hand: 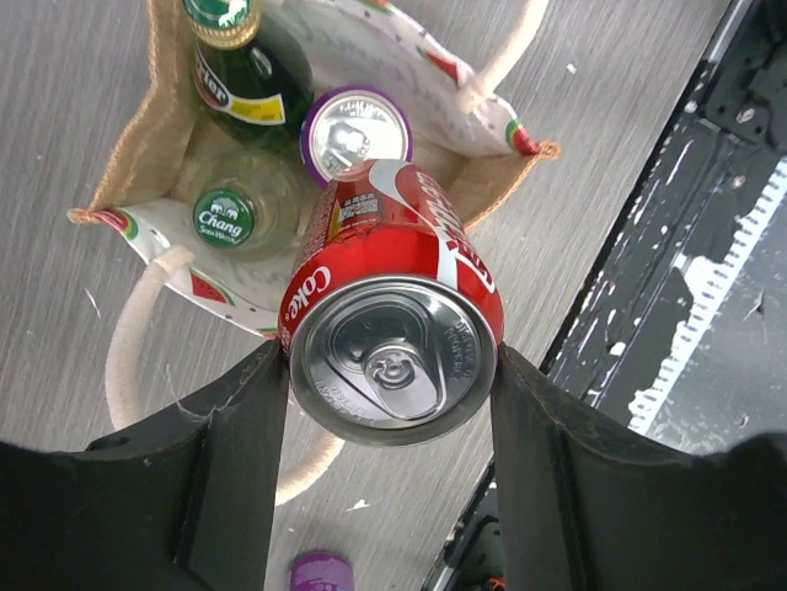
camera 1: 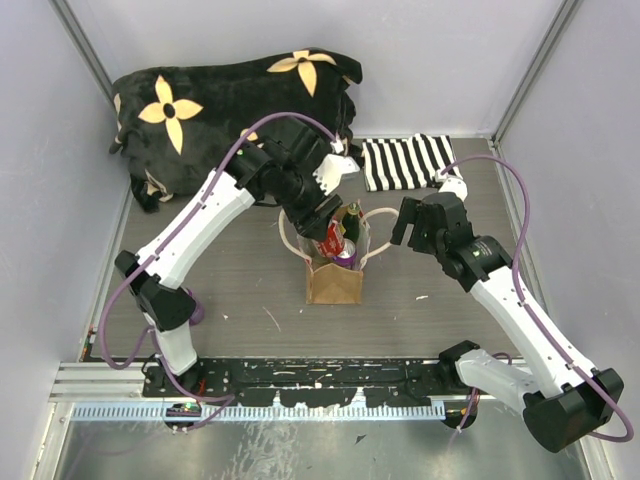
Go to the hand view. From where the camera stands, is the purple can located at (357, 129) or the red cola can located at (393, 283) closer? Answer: red cola can
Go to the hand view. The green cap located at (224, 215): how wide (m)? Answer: 0.026
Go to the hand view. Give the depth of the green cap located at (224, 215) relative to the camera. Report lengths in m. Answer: 0.211
